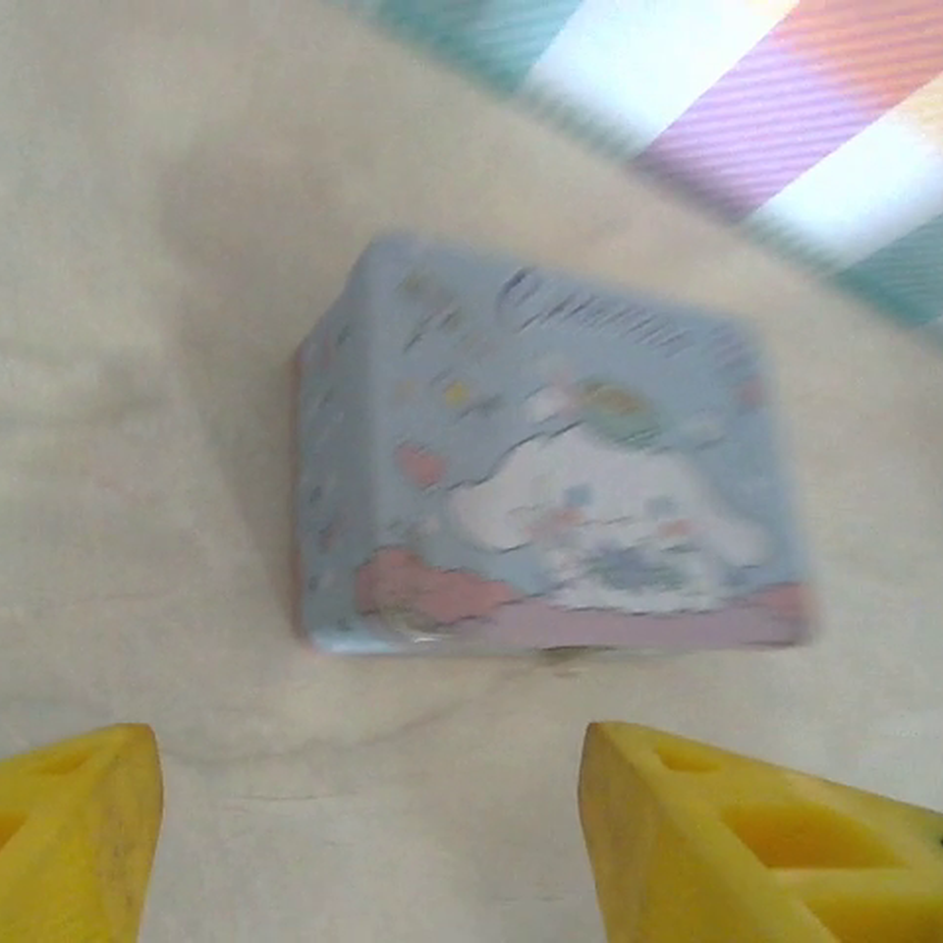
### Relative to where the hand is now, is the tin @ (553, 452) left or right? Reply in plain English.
Right, that's it.

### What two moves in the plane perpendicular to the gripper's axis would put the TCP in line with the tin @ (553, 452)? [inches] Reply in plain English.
Move the gripper 2.4 inches to the right and 1.2 inches down.

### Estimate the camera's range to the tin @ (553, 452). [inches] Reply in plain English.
The depth is 9.7 inches.

